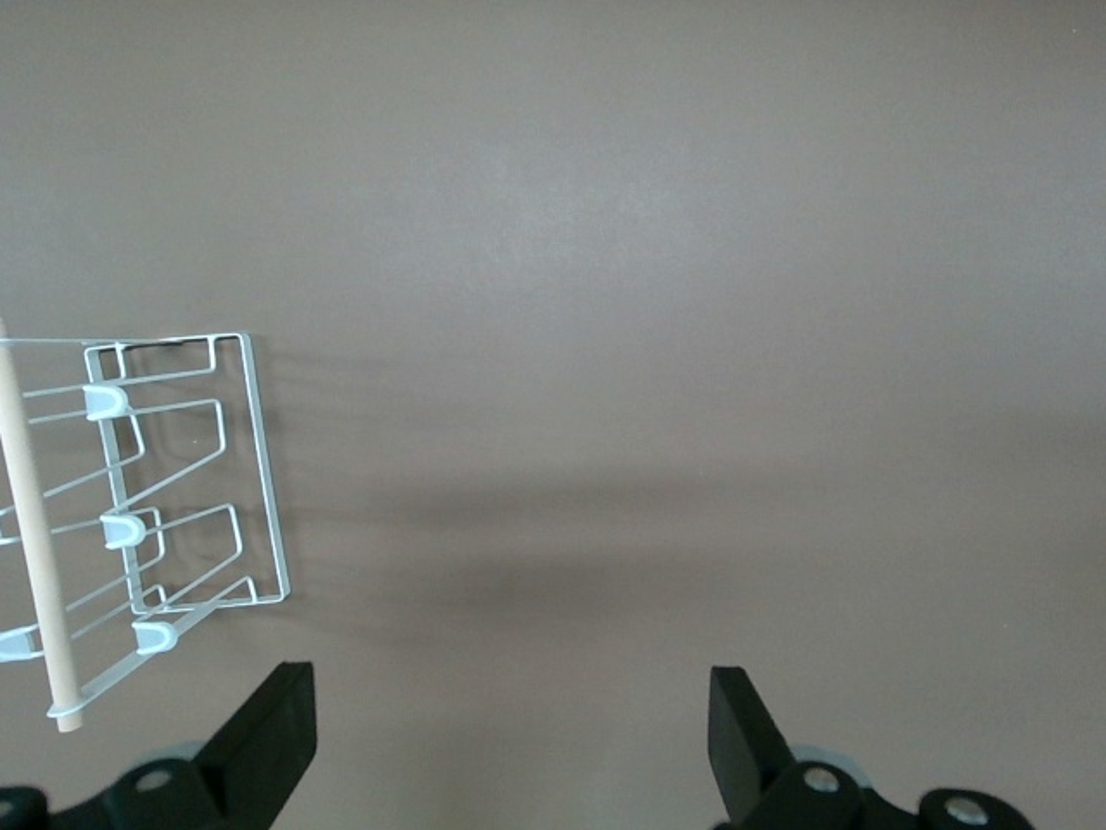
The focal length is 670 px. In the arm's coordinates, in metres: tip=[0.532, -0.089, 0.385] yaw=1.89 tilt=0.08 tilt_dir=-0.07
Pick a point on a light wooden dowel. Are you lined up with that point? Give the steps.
Light wooden dowel: pixel (44, 578)
Spot straight below the gripper: (560, 419)
Error right in the image ≈ -0.299 m
Error up in the image ≈ -0.061 m
Image right, in the arm's axes = (cos(yaw), sin(yaw)) = (cos(1.89), sin(1.89)) = (-0.314, 0.949)
Image up, in the arm's axes = (-sin(yaw), cos(yaw)) = (-0.949, -0.314)
Move = error right × image right + error up × image up = -0.299 × (-0.314, 0.949) + (-0.061) × (-0.949, -0.314) = (0.152, -0.265) m
New position = tip + move = (0.532, -0.089) + (0.152, -0.265) = (0.684, -0.354) m
Distance to move = √(0.152² + (-0.265)²) = 0.305 m
Lined up (within 0.02 m)? 0.305 ≥ 0.02, so no
